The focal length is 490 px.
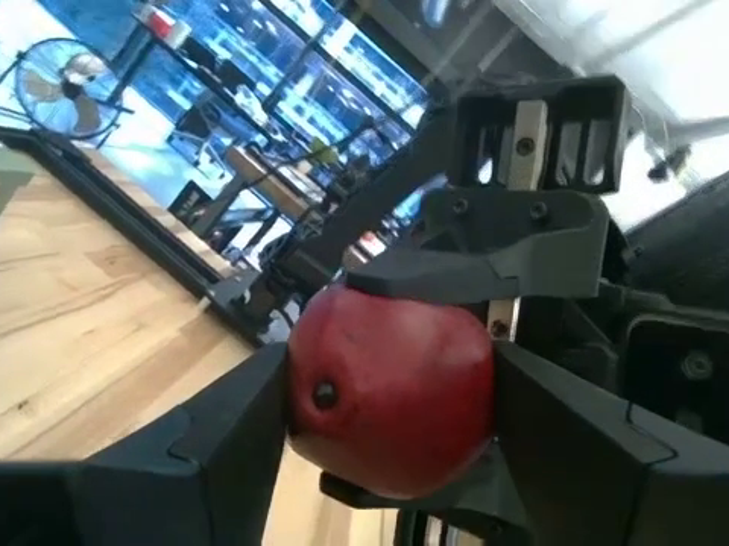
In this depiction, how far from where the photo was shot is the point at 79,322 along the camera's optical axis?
1.453 ft

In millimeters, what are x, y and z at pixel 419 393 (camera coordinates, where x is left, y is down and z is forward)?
(-10, 22, 91)

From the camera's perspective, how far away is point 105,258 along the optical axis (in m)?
0.57

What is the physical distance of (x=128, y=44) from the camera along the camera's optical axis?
3.99 metres

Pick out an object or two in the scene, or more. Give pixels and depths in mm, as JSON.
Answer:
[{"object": "red fruit", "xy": [389, 392], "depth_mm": 90}]

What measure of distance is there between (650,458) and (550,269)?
0.08 meters

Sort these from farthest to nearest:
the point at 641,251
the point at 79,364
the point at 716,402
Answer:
1. the point at 79,364
2. the point at 641,251
3. the point at 716,402

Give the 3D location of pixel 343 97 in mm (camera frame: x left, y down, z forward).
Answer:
(173, -1459, 4097)

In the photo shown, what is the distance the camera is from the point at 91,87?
3.11 metres

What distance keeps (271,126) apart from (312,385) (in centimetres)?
426.9

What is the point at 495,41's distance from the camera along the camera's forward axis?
4.14 m

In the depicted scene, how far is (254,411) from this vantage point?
7.6 centimetres

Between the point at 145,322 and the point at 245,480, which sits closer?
the point at 245,480

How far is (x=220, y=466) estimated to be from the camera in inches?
2.48

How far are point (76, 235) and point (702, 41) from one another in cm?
413.6

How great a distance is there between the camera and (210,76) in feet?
13.22

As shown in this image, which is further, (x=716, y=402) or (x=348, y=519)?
(x=348, y=519)

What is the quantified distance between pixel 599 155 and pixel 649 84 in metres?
4.50
